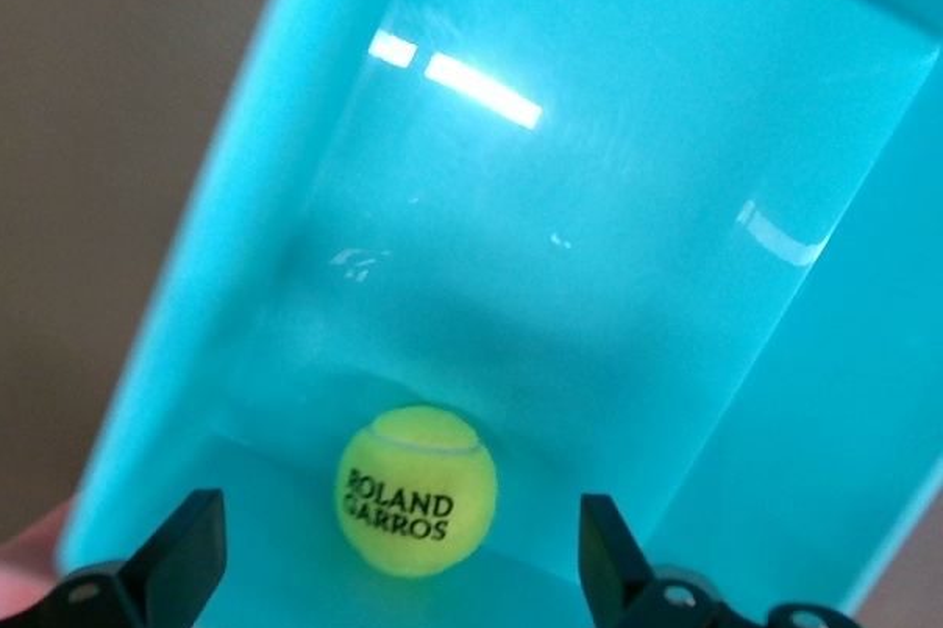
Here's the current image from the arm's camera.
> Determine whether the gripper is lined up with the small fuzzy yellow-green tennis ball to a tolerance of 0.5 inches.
No.
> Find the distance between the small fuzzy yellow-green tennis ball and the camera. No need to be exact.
9 inches.
